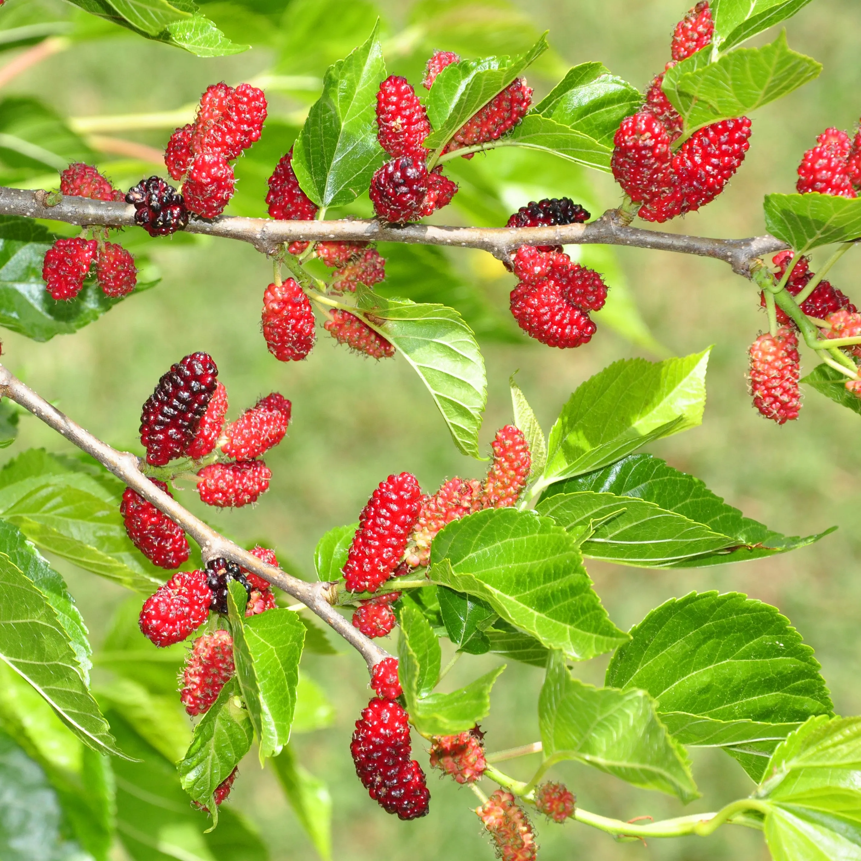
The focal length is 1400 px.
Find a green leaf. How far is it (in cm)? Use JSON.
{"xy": [683, 504], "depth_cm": 28.9}
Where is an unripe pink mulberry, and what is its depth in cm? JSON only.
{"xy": [382, 533], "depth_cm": 27.3}
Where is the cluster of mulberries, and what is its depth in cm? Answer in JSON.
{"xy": [214, 145], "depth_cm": 28.2}
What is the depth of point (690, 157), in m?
0.276
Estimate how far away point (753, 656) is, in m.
0.274
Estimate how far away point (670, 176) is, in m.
0.274
